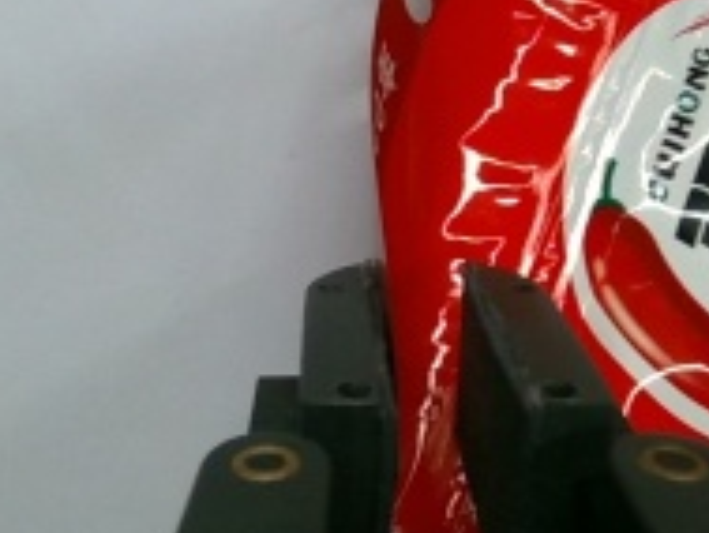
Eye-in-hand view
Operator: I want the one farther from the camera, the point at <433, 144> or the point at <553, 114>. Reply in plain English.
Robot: The point at <553, 114> lies farther out.
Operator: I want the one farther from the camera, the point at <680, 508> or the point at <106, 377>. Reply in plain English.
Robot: The point at <106, 377> lies farther out.
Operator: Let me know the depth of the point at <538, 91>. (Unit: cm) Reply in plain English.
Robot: 12.5 centimeters, roughly.
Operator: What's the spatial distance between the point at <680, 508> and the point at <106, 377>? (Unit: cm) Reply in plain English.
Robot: roughly 8.1 centimeters
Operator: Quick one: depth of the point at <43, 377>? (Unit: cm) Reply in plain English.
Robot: The depth is 11.6 centimeters.
